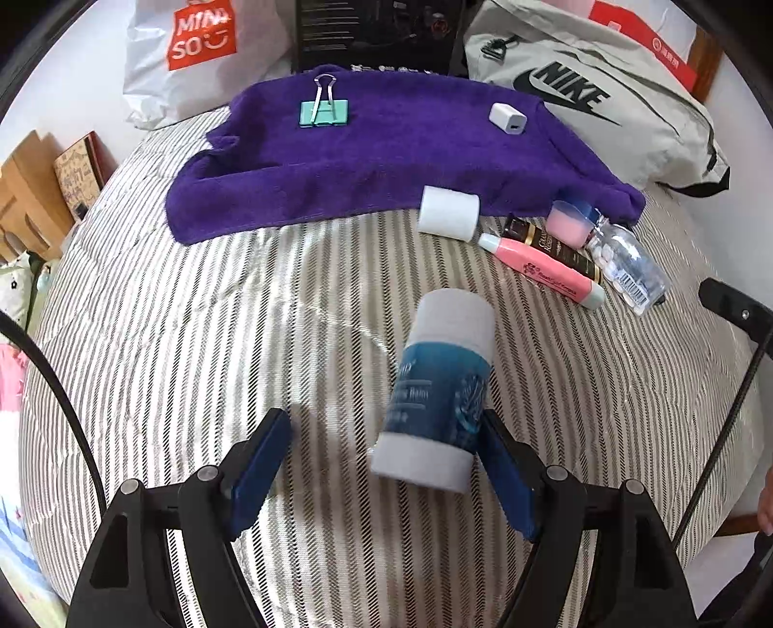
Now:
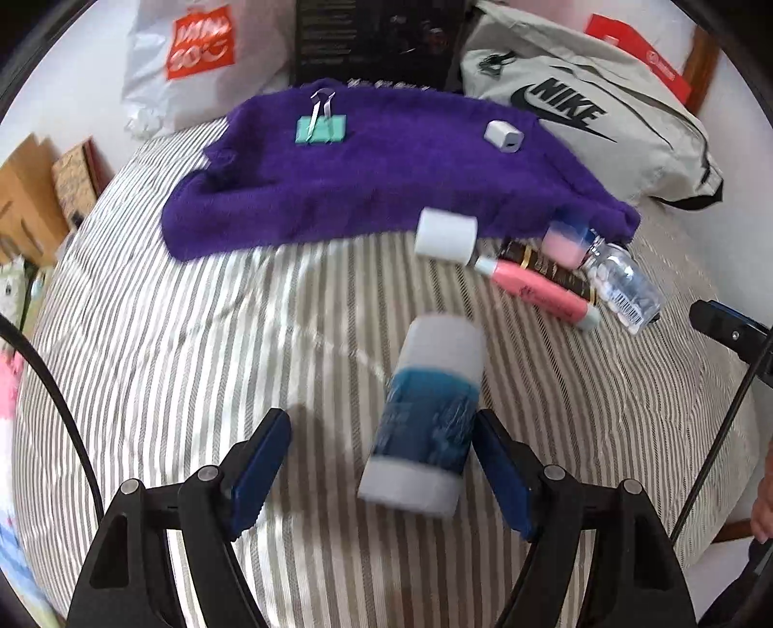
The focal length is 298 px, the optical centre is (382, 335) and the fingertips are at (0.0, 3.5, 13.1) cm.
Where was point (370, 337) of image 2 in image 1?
[373, 312]
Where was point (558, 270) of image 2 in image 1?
[562, 248]
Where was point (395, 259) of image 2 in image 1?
[399, 236]
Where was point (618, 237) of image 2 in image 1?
[623, 219]
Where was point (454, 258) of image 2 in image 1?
[457, 235]
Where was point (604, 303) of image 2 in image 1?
[609, 283]
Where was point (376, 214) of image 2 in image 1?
[379, 193]
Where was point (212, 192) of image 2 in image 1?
[216, 174]
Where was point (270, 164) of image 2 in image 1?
[274, 147]
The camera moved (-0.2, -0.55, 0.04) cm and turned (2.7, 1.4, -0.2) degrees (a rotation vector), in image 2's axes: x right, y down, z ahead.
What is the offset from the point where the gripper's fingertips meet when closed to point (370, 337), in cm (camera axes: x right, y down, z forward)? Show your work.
Same point in image 1: (373, 312)
Lens distortion: small
Without the rotation = (373, 312) rotated by (-2.7, -1.4, 0.2) degrees = (366, 326)
Shift in y = 326 - 337 = -11 px
Pixels from centre = 326 - 335 = -9 px
Depth = (focal length · move down - pixels from centre · move ahead) / shift = (298 · (-0.55) - (-9) · 0.04) / (-11) = (-163.9 - (-0.36)) / (-11) = -163.54 / (-11) = 14.9 cm
Right of the camera = (x - centre x) · depth / focal length = (370 - 382) · 14.9 / 298 = -0.6 cm
Down from the camera = (y - centre y) · depth / focal length = (337 - 335) · 14.9 / 298 = 0.1 cm
Offset = (right, down, depth) - fingertips = (-0.6, 0.1, 14.9) - (0.0, 3.5, 13.1) = (-0.6, -3.4, 1.8) cm
Would closing now pinch that exact spot? no
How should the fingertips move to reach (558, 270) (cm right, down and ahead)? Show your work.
Same point in image 1: (562, 248)
Lens distortion: too large to triangulate
Depth ≈ 16.8 cm
Right of the camera ≈ 11.6 cm
Down from the camera ≈ -4.3 cm
Offset = (right, down, depth) - fingertips = (11.6, -4.3, 16.8) - (0.0, 3.5, 13.1) = (11.6, -7.8, 3.7) cm
Would closing now pinch that exact spot? no
